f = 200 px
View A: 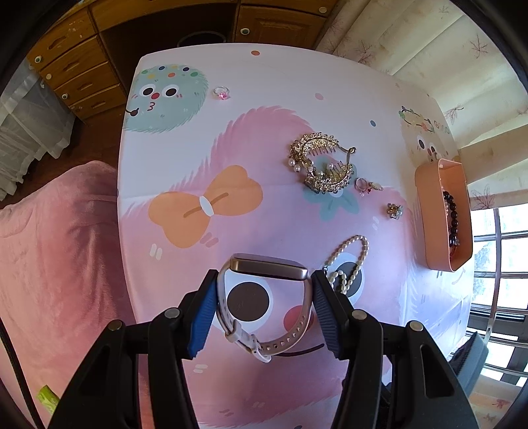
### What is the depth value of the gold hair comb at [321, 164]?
About 21.5 centimeters.

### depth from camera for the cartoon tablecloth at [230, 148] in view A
About 19.7 centimeters.

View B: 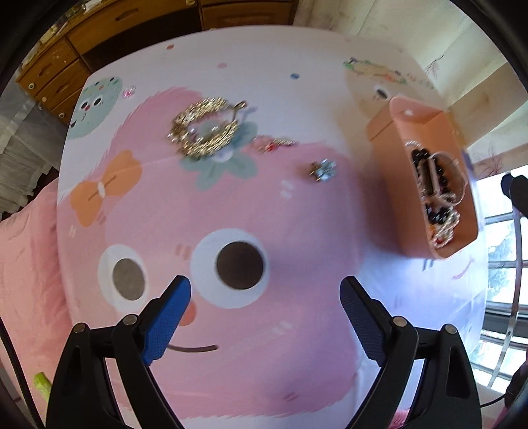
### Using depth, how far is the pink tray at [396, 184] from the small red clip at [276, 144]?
About 12.7 centimeters.

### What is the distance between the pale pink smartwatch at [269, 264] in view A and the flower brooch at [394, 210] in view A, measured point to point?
About 20.7 centimeters.

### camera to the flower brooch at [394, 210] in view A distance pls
About 22.3 centimeters.

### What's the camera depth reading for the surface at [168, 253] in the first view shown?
About 17.7 centimeters.

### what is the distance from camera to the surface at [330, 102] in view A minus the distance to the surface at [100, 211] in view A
About -9.5 centimeters.

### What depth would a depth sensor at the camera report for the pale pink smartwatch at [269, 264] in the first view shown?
About 10.6 centimeters.

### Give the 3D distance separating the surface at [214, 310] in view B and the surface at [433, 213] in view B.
About 24.6 centimeters.

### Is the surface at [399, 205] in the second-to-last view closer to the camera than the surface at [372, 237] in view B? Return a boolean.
False

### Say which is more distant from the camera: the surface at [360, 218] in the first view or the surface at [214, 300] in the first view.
The surface at [360, 218] in the first view.

